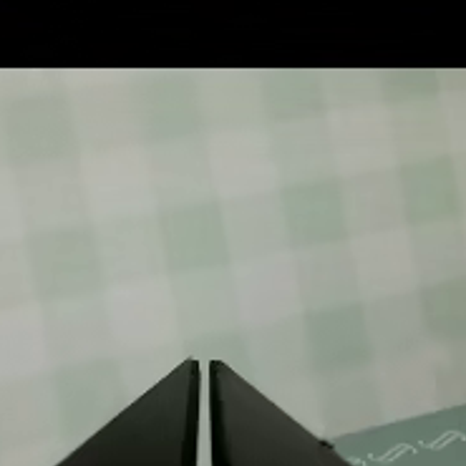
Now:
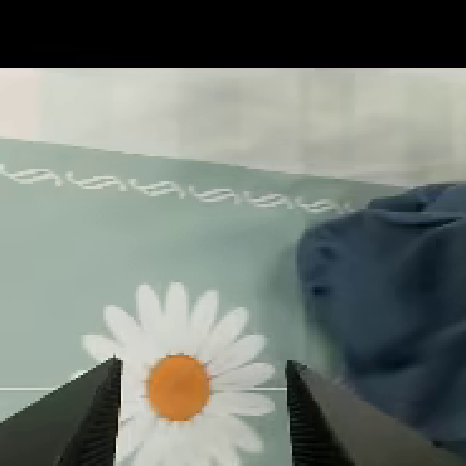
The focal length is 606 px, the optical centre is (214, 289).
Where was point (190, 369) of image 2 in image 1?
out of view
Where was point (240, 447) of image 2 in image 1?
out of view
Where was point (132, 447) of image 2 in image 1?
out of view
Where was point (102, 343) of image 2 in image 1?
out of view
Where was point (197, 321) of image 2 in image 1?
out of view
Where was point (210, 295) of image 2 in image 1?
out of view
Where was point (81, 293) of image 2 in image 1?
out of view
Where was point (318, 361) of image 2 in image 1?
out of view
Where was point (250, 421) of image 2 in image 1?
out of view
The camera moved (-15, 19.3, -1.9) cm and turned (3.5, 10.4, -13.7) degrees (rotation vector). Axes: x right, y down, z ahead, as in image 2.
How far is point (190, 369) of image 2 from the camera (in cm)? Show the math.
Match in image 1: out of view, so can't triangulate
Depth by eye ≈ 34.9 cm
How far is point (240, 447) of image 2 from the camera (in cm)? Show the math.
Match in image 1: out of view, so can't triangulate
Depth by eye ≈ 35.7 cm
